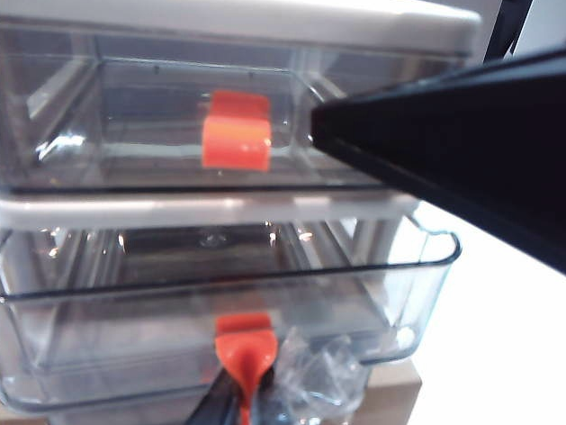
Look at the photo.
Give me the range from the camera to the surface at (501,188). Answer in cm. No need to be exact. 8 cm.
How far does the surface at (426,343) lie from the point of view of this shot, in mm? 351 mm.
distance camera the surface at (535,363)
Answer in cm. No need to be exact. 34 cm.
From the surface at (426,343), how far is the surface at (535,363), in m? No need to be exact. 0.09 m.
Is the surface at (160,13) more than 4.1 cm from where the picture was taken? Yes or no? Yes.
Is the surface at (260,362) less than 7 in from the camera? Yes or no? Yes.
